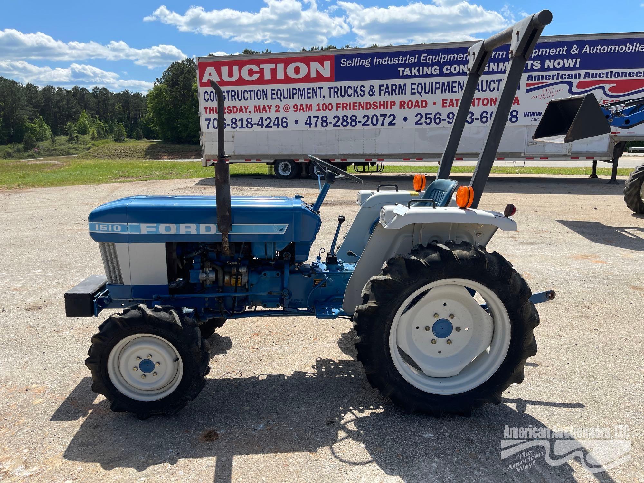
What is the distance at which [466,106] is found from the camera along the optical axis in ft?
12.6

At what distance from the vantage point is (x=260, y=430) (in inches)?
112

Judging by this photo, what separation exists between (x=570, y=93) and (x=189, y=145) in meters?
42.9

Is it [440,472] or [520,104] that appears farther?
[520,104]

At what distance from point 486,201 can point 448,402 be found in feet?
31.6

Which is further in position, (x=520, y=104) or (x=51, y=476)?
(x=520, y=104)

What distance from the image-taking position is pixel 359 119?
1590 cm

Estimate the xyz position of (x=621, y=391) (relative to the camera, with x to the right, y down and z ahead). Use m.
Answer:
(2.12, 1.06, 3.30)

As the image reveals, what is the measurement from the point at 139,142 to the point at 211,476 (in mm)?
59773

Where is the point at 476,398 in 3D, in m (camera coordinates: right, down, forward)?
(0.99, 1.00, 2.97)

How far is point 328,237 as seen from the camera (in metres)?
7.63

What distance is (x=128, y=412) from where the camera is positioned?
9.97 ft

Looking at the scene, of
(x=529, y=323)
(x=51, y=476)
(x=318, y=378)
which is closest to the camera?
(x=51, y=476)

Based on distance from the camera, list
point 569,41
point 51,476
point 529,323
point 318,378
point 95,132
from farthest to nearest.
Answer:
point 95,132, point 569,41, point 318,378, point 529,323, point 51,476

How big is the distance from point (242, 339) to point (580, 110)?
325 centimetres

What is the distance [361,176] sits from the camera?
753 inches

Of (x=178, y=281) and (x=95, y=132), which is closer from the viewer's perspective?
(x=178, y=281)

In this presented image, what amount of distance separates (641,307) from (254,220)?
418 centimetres

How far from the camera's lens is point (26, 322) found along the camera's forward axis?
454cm

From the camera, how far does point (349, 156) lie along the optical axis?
16.3 m

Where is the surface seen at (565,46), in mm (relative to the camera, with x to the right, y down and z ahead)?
(7432, -5947, 14227)

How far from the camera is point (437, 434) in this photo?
2812mm

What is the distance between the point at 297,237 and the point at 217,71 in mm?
14786
